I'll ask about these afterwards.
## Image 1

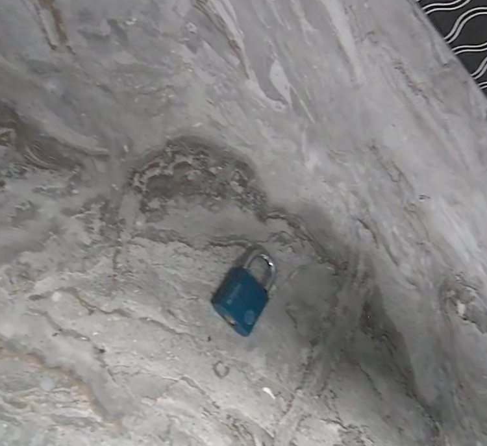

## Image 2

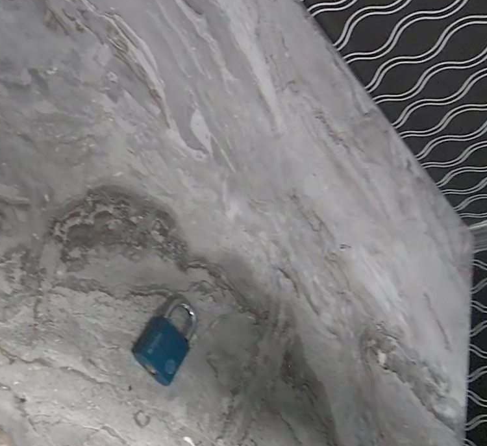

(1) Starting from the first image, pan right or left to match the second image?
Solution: Right.
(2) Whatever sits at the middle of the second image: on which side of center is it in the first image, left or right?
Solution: Right.
